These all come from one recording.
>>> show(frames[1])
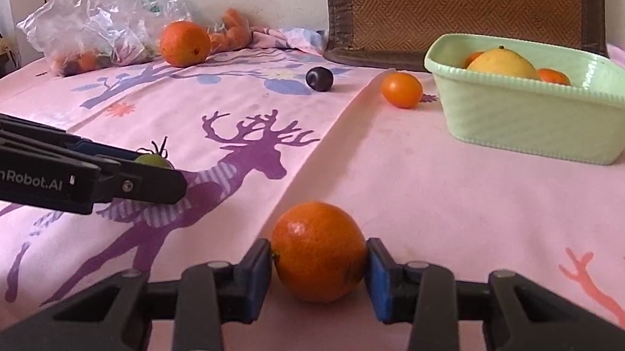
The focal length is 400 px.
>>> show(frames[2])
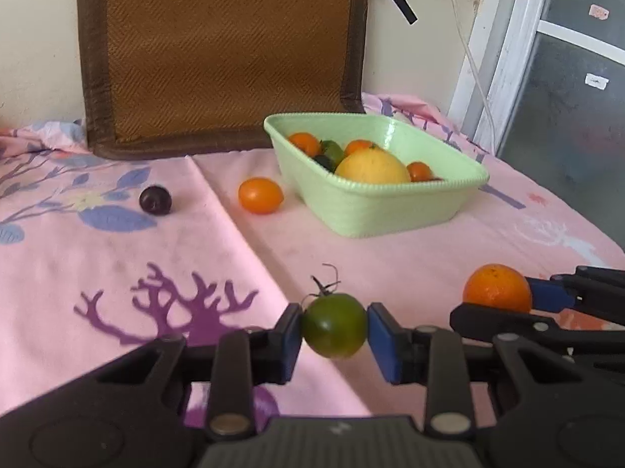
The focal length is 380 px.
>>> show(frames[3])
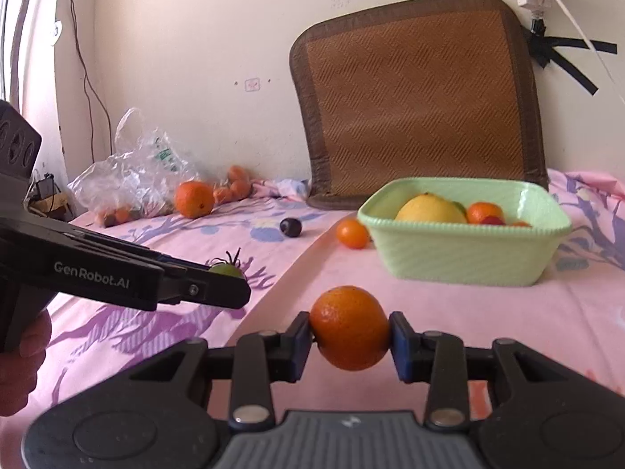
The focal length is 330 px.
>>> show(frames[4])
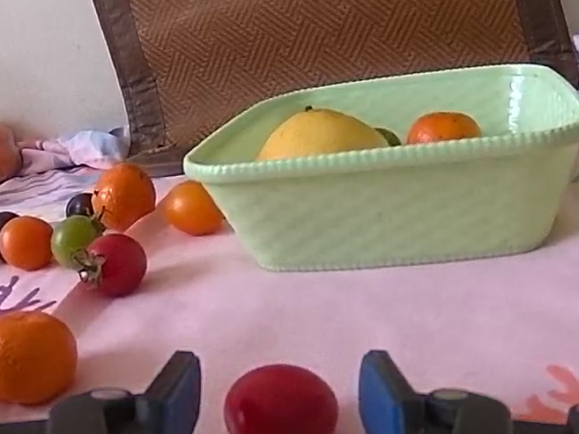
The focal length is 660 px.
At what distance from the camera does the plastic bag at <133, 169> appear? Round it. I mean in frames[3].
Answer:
About 0.56 metres.
